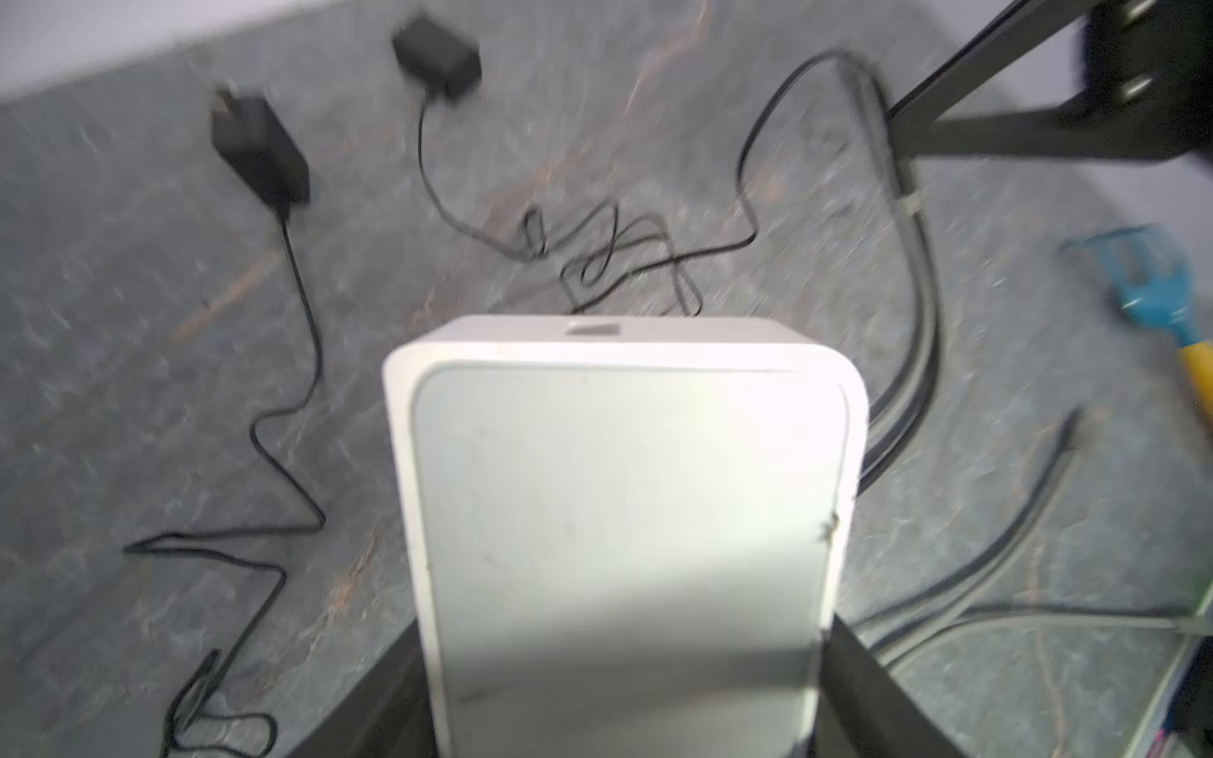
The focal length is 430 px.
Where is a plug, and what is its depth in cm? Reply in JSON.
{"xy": [250, 138], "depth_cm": 23.1}
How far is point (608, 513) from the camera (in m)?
0.064
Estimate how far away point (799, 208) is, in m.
0.340
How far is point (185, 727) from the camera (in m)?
0.196
